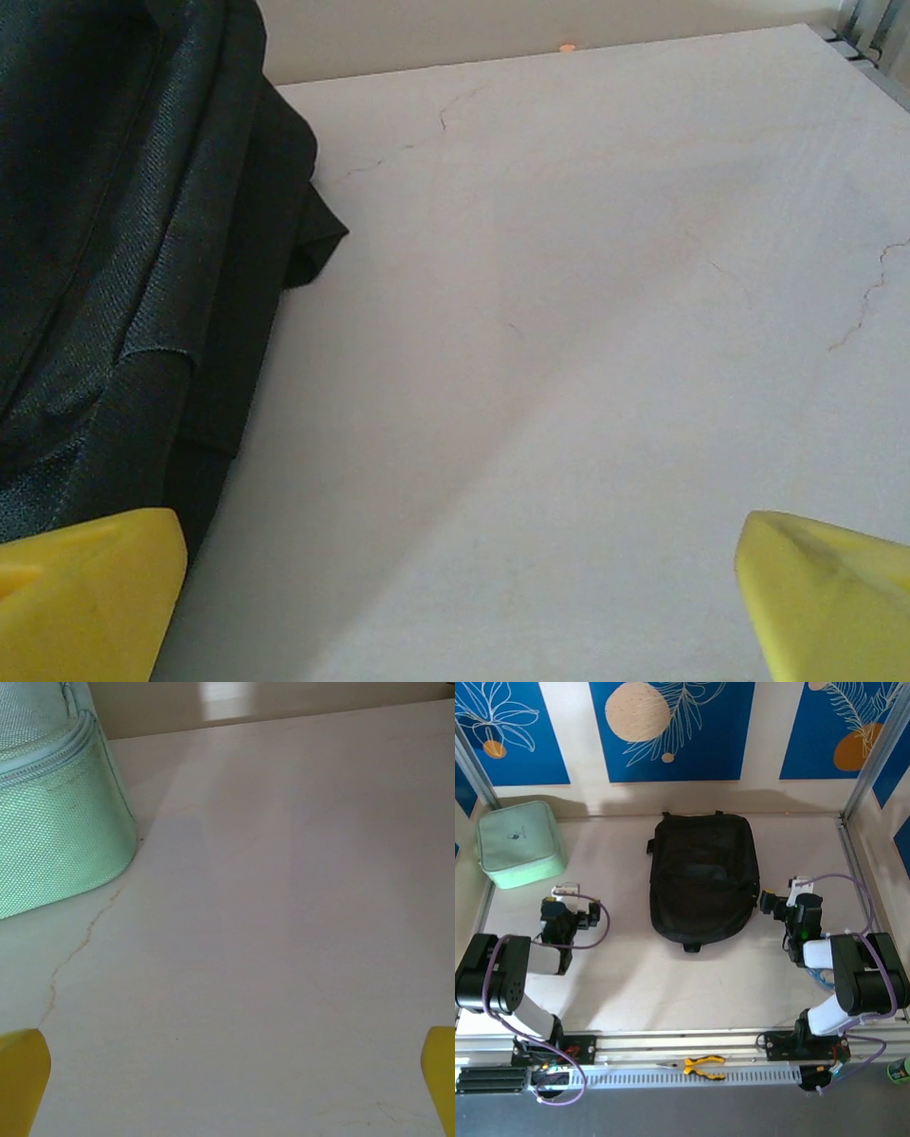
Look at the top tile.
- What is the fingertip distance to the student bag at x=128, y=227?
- My estimate: 0.134 metres.
